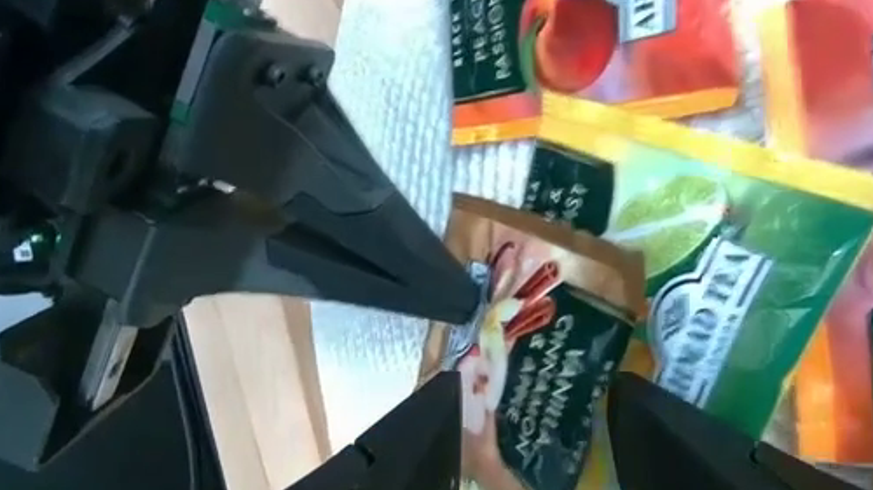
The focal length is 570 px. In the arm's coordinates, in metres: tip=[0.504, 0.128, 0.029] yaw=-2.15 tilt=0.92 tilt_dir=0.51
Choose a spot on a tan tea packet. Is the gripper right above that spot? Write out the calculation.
Tan tea packet: pixel (536, 354)
Where the gripper would land: (588, 387)
Gap right in the picture ~ -0.015 m
Gap up in the picture ~ 0.006 m
Picture right, in the arm's axes = (cos(yaw), sin(yaw)) = (cos(-2.15), sin(-2.15)) = (-0.547, -0.837)
Picture up, in the arm's axes = (-sin(yaw), cos(yaw)) = (0.837, -0.547)
Move = gap right * picture right + gap up * picture up = -0.015 * (-0.547, -0.837) + 0.006 * (0.837, -0.547) = (0.013, 0.009) m
Goal = tip + move = (0.504, 0.128) + (0.013, 0.009) = (0.517, 0.137) m
Distance to move = sqrt(0.013**2 + 0.009**2) = 0.016 m
Lined up (within 0.02 m)? 0.016 < 0.02, so yes
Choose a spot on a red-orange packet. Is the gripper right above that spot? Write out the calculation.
Red-orange packet: pixel (617, 42)
Where the gripper would land: (588, 387)
Gap right in the picture ~ 0.006 m
Gap up in the picture ~ 0.072 m
Picture right, in the arm's axes = (cos(yaw), sin(yaw)) = (cos(-2.15), sin(-2.15)) = (-0.547, -0.837)
Picture up, in the arm's axes = (-sin(yaw), cos(yaw)) = (0.837, -0.547)
Move = gap right * picture right + gap up * picture up = 0.006 * (-0.547, -0.837) + 0.072 * (0.837, -0.547) = (0.057, -0.044) m
Goal = tip + move = (0.504, 0.128) + (0.057, -0.044) = (0.561, 0.084) m
Distance to move = sqrt(0.057**2 + (-0.044)**2) = 0.072 m
Lined up (within 0.02 m)? 0.072 >= 0.02, so no
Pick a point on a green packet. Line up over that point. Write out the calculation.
Green packet: pixel (749, 218)
Where the gripper would land: (588, 387)
Gap right in the picture ~ 0.032 m
Gap up in the picture ~ 0.032 m
Picture right, in the arm's axes = (cos(yaw), sin(yaw)) = (cos(-2.15), sin(-2.15)) = (-0.547, -0.837)
Picture up, in the arm's axes = (-sin(yaw), cos(yaw)) = (0.837, -0.547)
Move = gap right * picture right + gap up * picture up = 0.032 * (-0.547, -0.837) + 0.032 * (0.837, -0.547) = (0.009, -0.044) m
Goal = tip + move = (0.504, 0.128) + (0.009, -0.044) = (0.513, 0.084) m
Distance to move = sqrt(0.009**2 + (-0.044)**2) = 0.045 m
Already lined up (within 0.02 m)? 0.045 >= 0.02, so no
